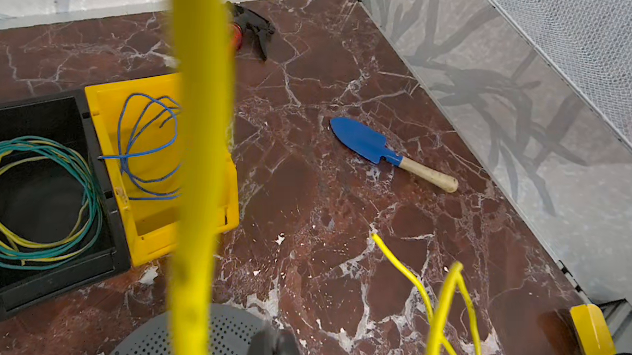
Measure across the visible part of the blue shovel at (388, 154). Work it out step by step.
Actual size ~ 21.1 cm
Edge pixels: (330, 122), (454, 191)
Size in the image = sqrt((454 - 330)**2 + (191 - 122)**2) = 142 px
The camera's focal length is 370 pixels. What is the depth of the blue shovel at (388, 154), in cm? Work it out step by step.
Distance = focal length * actual size / size in the image = 370 * 21.1 / 142 = 55.0 cm
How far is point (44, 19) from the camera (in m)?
0.537
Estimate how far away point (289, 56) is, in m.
0.634
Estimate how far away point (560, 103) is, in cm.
58.9
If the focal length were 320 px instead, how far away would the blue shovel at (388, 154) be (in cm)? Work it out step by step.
Distance = focal length * actual size / size in the image = 320 * 21.1 / 142 = 47.5 cm
